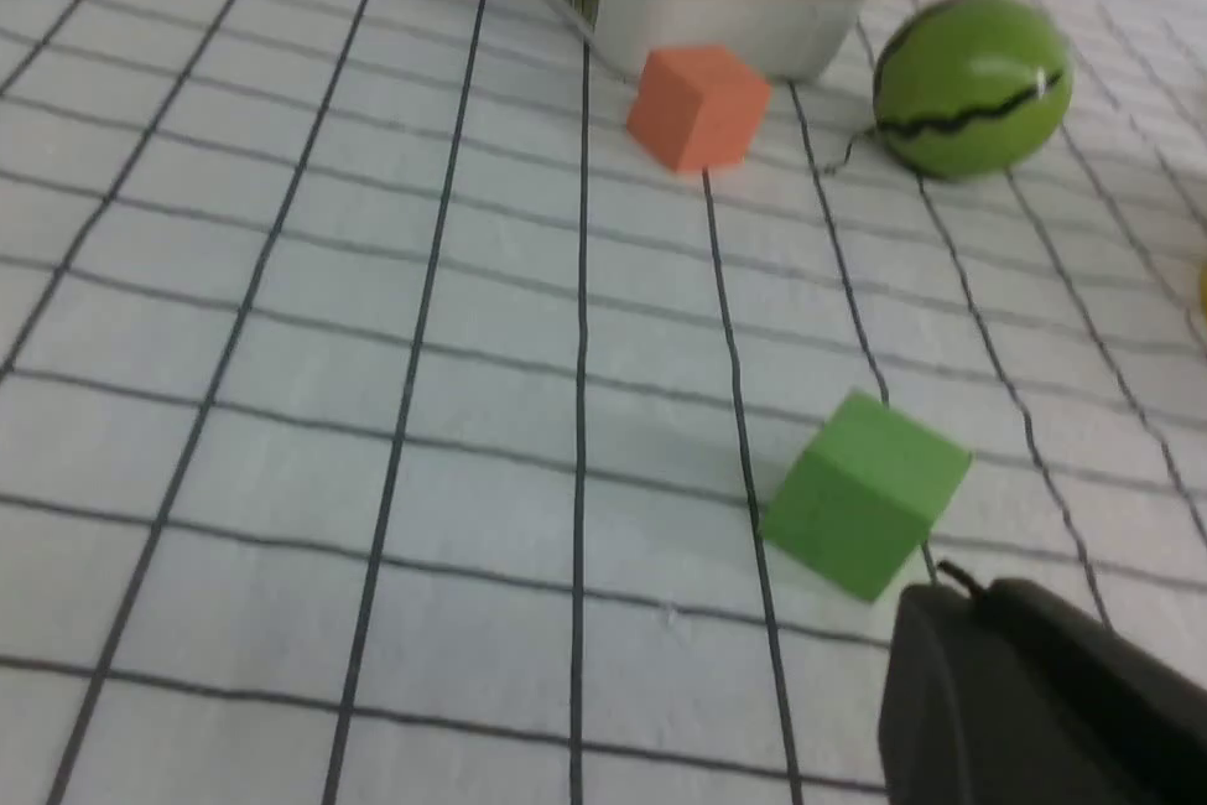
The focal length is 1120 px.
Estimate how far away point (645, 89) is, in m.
0.417
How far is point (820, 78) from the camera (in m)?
0.515
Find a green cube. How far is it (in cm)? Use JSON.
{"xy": [877, 474], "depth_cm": 26.4}
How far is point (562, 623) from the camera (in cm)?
25.1
